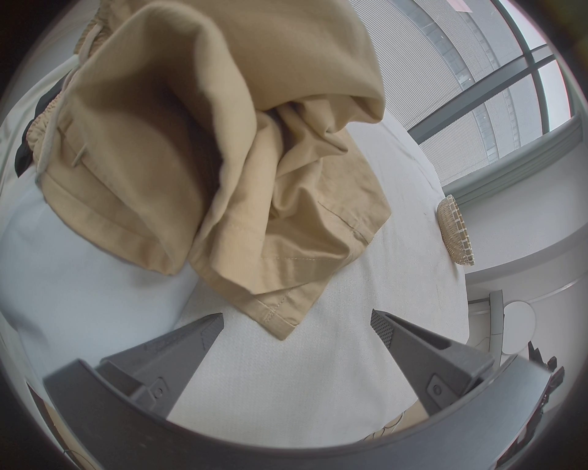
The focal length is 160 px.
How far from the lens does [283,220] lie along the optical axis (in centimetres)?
10.4

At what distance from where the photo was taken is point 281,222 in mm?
104

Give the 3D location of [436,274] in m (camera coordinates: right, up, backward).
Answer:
(0.349, -0.096, -0.296)

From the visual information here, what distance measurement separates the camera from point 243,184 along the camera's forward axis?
7.0 centimetres

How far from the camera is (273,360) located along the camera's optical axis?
0.092 m

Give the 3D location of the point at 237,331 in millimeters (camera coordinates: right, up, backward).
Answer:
(-35, -62, -89)

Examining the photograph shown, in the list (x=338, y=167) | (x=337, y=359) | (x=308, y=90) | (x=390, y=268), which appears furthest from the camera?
(x=390, y=268)

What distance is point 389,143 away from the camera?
0.384 metres

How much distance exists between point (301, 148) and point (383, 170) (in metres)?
0.282

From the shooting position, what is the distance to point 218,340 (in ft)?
0.265

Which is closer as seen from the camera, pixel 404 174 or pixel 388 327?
pixel 388 327

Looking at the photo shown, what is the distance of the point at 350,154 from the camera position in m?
0.165

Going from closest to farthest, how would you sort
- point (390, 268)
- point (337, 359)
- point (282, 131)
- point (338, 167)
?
point (282, 131)
point (337, 359)
point (338, 167)
point (390, 268)

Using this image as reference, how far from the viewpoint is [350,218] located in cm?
15.0

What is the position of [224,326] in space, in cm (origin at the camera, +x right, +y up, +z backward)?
(-4.3, -5.7, -8.6)

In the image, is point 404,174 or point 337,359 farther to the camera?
point 404,174

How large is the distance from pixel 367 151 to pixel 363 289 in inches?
10.54

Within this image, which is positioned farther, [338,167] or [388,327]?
[338,167]

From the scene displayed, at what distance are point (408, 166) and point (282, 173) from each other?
547 millimetres

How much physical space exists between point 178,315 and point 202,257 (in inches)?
1.39

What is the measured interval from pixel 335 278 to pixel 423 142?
5.199ft

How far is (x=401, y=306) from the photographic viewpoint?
0.185m
